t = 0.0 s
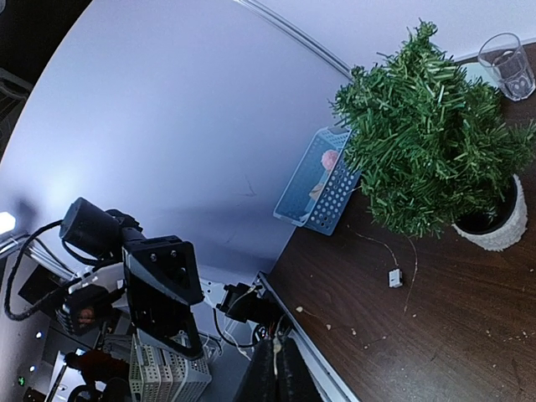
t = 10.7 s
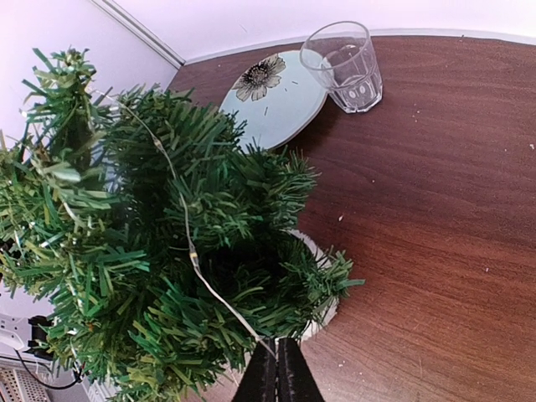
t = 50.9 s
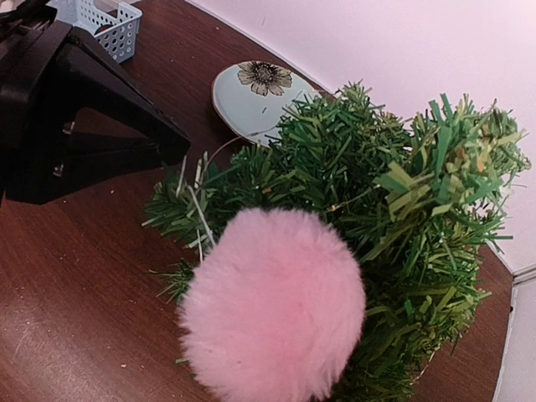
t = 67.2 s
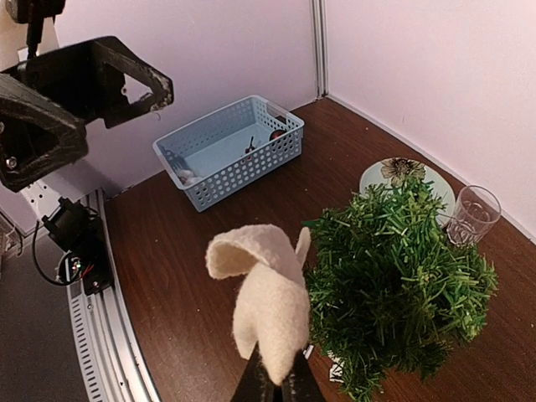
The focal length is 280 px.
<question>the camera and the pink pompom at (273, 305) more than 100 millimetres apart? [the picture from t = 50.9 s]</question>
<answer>No.</answer>
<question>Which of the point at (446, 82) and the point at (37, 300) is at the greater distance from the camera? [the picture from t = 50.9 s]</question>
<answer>The point at (446, 82).</answer>
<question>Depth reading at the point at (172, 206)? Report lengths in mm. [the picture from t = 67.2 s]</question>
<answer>Around 586 millimetres.</answer>
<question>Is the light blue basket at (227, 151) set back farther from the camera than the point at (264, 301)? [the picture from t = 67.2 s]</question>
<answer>Yes.</answer>
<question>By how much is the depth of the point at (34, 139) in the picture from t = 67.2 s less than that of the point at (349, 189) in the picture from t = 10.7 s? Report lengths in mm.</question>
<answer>187 millimetres.</answer>
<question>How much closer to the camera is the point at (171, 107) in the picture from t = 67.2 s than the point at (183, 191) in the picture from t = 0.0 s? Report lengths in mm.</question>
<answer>133 millimetres.</answer>
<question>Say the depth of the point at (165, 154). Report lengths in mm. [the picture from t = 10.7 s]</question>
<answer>Around 111 millimetres.</answer>
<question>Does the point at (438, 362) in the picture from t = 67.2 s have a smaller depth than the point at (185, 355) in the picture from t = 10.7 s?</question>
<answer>No.</answer>
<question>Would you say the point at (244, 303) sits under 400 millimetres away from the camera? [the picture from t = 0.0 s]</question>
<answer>No.</answer>
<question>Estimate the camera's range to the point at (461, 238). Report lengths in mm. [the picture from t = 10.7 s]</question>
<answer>Around 218 millimetres.</answer>
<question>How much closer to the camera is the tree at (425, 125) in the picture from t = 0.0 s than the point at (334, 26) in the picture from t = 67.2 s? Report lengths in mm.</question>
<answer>473 millimetres.</answer>
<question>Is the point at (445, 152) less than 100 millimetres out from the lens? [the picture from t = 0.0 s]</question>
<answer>No.</answer>
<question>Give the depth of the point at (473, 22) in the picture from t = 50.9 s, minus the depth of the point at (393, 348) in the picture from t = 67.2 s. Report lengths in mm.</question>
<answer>139 millimetres.</answer>
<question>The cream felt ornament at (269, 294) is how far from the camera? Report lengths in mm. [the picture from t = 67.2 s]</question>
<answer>Around 73 millimetres.</answer>
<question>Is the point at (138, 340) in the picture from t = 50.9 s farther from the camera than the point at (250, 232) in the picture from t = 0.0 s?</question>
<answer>No.</answer>
